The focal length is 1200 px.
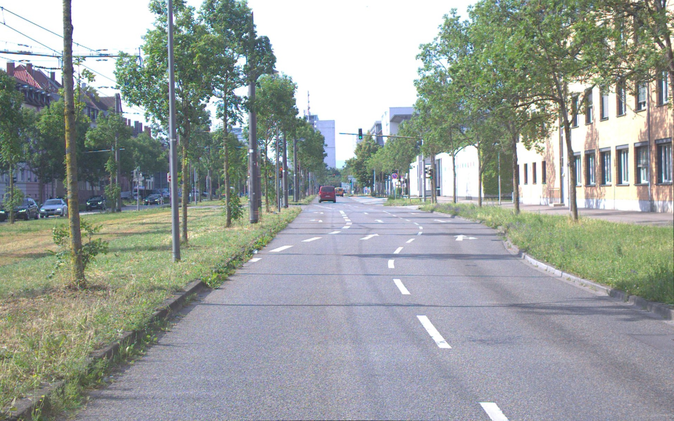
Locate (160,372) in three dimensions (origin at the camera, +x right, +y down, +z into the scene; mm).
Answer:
(-1479, 1404, 10211)

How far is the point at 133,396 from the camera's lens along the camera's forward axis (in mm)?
9016

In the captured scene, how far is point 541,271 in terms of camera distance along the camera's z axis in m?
23.6

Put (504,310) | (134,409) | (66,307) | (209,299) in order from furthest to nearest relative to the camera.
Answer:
(209,299)
(504,310)
(66,307)
(134,409)

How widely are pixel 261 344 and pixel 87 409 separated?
156 inches

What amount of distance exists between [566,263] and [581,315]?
7.93 m

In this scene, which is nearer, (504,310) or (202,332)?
(202,332)

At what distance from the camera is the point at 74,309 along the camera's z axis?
1380cm

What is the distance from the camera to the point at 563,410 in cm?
871

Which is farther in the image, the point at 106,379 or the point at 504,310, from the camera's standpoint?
the point at 504,310

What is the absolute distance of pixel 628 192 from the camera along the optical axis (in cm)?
6218

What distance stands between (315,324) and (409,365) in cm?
319

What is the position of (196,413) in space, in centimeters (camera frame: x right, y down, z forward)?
(-95, 142, 826)

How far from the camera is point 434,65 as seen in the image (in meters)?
55.5

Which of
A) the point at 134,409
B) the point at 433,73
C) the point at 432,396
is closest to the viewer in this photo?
the point at 134,409

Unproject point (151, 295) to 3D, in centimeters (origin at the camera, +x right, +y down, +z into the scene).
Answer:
(-234, 113, 1531)

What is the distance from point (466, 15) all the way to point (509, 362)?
44646 millimetres

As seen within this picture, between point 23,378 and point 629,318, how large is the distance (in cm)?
853

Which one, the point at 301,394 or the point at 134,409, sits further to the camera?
the point at 301,394

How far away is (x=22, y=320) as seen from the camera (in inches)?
497

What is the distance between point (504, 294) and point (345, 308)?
3352 millimetres

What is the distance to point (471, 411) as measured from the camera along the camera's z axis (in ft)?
27.9

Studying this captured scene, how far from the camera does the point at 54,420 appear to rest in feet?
25.3
